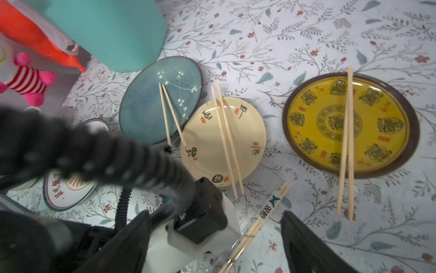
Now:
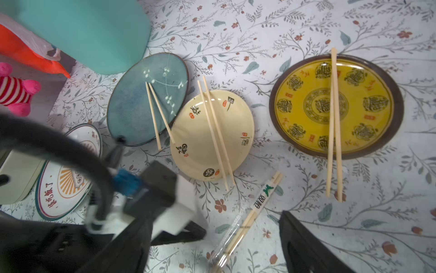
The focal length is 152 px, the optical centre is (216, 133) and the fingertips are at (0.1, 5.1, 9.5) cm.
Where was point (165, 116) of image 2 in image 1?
[177, 119]
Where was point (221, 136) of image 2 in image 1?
[232, 144]
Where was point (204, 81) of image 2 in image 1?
[218, 87]
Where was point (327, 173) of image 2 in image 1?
[338, 191]
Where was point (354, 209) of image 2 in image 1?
[364, 230]
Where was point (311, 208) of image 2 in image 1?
[319, 225]
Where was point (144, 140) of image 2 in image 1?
[155, 140]
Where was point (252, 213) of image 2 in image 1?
[257, 223]
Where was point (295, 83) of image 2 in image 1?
[309, 98]
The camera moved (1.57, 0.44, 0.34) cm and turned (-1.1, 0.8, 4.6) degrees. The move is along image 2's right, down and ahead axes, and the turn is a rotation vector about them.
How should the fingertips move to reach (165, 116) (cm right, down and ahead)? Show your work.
Match in image 1: (177, 119)
Lens distortion: small
With the camera's turn undone = (177, 119) rotated by (1.1, -0.8, -4.6) degrees = (174, 119)
Disparity in x = 174 - 165 = 9 px, too small to triangulate
Depth by eye ≈ 30.7 cm
Right of the camera ≈ -10.2 cm
Down from the camera ≈ -3.2 cm
Offset = (right, down, depth) - fingertips = (-10.2, -3.2, 30.7) - (0.1, 5.1, 9.5) = (-10.3, -8.3, 21.2) cm
Would closing now pinch that exact spot? no
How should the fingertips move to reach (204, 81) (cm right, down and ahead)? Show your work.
Match in image 1: (218, 87)
Lens distortion: small
With the camera's turn undone = (218, 87) rotated by (1.1, -0.8, -4.6) degrees = (212, 84)
Disparity in x = 212 - 204 = 8 px, too small to triangulate
Depth by eye ≈ 28.8 cm
Right of the camera ≈ -2.1 cm
Down from the camera ≈ -9.2 cm
Offset = (right, down, depth) - fingertips = (-2.1, -9.2, 28.8) - (0.1, 5.1, 9.5) = (-2.2, -14.3, 19.3) cm
Would closing now pinch that exact spot? no
